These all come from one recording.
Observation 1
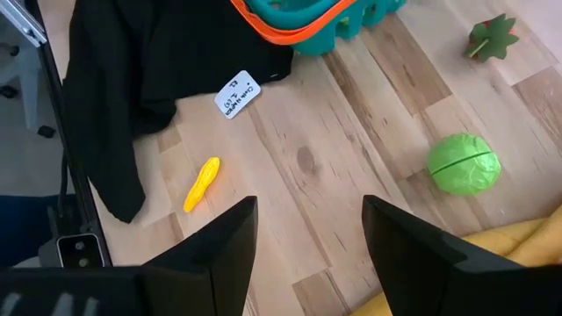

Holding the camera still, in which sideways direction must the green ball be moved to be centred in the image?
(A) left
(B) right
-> (A)
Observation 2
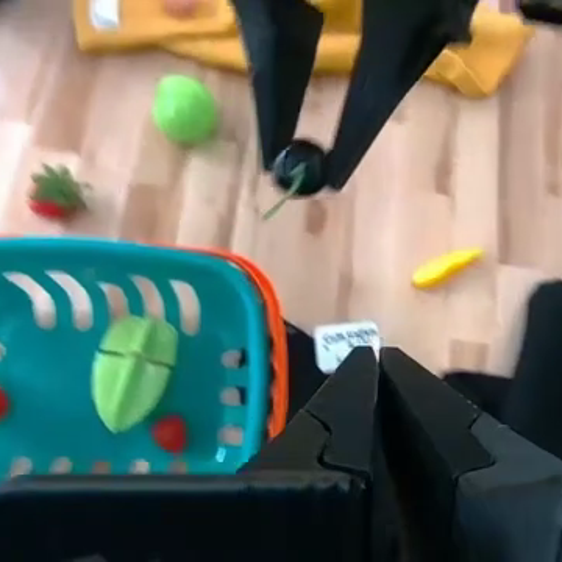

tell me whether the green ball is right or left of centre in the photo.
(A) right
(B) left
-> (B)
